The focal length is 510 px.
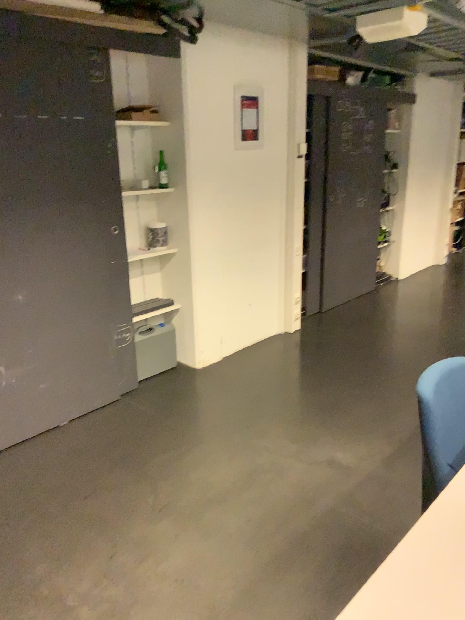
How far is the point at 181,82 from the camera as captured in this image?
10.5ft

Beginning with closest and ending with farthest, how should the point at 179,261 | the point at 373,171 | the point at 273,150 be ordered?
the point at 179,261, the point at 273,150, the point at 373,171

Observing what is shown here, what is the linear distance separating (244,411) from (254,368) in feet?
2.06

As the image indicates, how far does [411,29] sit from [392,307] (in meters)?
2.80

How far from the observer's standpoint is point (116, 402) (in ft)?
10.5

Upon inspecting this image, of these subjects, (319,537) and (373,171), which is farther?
(373,171)

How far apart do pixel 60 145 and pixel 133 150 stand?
28.7 inches

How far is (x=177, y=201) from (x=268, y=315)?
1.28 meters

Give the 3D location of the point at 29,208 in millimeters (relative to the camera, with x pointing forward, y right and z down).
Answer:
(2578, -1014, -475)

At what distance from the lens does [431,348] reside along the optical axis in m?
3.86

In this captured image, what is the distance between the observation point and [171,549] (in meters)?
2.01

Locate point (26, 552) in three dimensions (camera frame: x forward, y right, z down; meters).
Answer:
(2.00, -0.80, 0.97)

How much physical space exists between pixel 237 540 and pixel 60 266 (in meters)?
1.64

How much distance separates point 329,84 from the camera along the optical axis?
4.27 m

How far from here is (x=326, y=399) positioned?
3.18 meters

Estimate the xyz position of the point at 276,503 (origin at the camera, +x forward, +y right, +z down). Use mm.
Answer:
(2258, 196, 880)

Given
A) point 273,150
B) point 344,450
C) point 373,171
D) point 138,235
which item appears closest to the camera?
point 344,450

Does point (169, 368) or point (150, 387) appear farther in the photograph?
point (169, 368)

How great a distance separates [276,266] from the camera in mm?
4188

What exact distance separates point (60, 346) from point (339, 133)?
122 inches

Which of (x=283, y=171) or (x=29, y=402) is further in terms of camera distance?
(x=283, y=171)

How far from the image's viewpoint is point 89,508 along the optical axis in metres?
2.24

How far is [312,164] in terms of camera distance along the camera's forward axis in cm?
441
